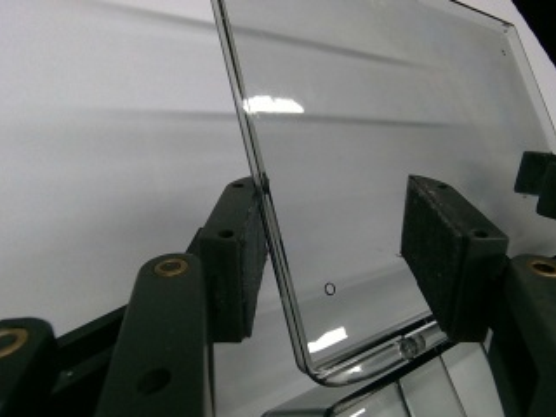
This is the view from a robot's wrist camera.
Q1. Find the depth of pixel (311, 136). [cm] Round it.
A1. 17 cm

Q2. What's the depth of pixel (94, 341) in this frame in cm? Round it.
A2. 7 cm

Q3. Based on this photo, what's the distance between pixel (101, 277) and pixel (311, 136) in cm? Round it.
A3. 10 cm

Q4. whats closer to the camera pixel (271, 376) or pixel (162, 125)
A4. pixel (271, 376)

Q5. I need to know if pixel (101, 277) is closer than 20 cm to the camera.
A5. yes

Q6. What distance is pixel (282, 398) from the camera at in cm? Round it.
A6. 12 cm

